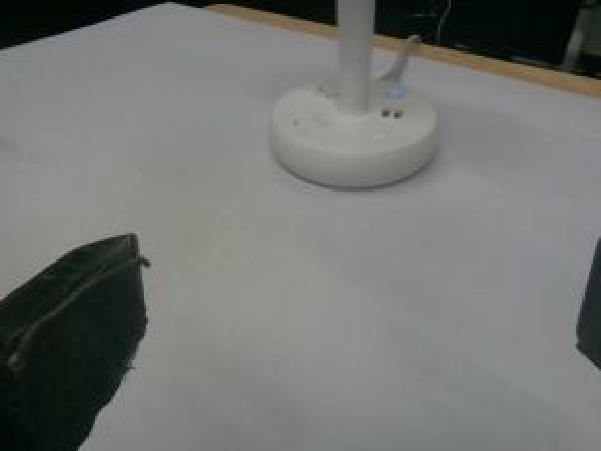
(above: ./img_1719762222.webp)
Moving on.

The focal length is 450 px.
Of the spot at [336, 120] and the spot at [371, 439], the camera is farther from the spot at [336, 120].
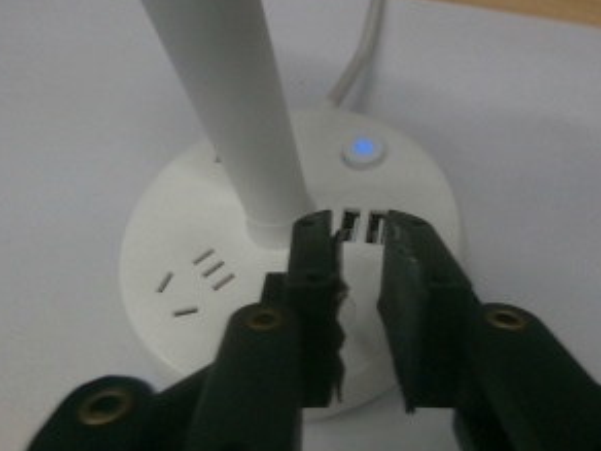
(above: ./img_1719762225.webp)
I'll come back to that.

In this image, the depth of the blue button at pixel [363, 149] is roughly 6.4 inches.
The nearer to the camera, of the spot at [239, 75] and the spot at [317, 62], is the spot at [239, 75].
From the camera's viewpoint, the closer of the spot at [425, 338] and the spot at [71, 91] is the spot at [425, 338].
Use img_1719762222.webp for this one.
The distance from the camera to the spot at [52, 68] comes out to 18.4 inches.
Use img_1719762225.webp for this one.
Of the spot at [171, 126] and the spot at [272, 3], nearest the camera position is the spot at [171, 126].
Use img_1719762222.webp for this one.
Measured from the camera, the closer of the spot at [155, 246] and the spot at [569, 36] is the spot at [155, 246].
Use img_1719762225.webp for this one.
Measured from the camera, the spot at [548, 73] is 8.6 inches away.
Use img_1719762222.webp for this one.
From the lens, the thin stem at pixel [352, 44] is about 10.8 inches away.
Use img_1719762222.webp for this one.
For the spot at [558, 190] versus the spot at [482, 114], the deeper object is the spot at [482, 114].
